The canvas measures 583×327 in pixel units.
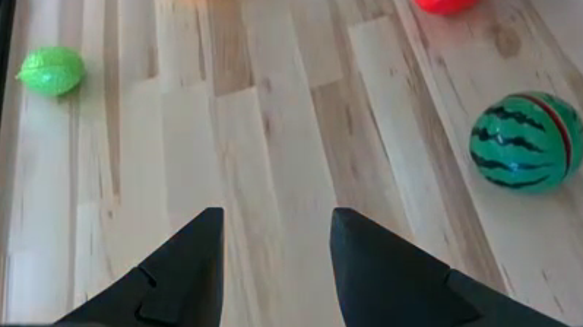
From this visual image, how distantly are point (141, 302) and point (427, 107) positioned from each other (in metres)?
0.326

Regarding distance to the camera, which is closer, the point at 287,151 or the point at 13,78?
the point at 287,151

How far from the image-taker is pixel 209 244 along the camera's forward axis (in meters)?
0.084

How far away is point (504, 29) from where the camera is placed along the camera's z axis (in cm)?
37.2

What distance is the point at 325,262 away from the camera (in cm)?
32.8

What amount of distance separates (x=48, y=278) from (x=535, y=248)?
352 millimetres

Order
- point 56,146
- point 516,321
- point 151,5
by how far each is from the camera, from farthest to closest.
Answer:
point 151,5, point 56,146, point 516,321

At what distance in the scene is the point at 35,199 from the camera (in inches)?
15.76

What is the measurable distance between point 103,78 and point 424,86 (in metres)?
0.295

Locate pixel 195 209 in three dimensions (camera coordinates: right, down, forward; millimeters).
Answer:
(-76, 36, 365)

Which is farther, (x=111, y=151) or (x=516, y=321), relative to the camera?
(x=111, y=151)

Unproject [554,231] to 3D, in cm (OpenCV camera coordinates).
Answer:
(16.0, 4.1, 30.7)

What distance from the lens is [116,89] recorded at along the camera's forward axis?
43.4 cm

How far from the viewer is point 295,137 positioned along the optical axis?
0.373 meters

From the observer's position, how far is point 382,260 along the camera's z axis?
8.1 cm

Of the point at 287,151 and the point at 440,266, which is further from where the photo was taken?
the point at 287,151

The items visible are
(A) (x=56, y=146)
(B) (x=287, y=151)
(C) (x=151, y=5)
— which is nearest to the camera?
(B) (x=287, y=151)

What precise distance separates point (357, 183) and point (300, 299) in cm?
9.1

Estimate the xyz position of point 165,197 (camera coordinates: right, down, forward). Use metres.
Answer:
(-0.102, 0.028, 0.374)

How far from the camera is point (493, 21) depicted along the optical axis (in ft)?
1.238

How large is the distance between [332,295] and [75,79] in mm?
312

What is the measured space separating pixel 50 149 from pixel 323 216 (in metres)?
0.264

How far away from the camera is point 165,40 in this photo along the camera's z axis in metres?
0.447
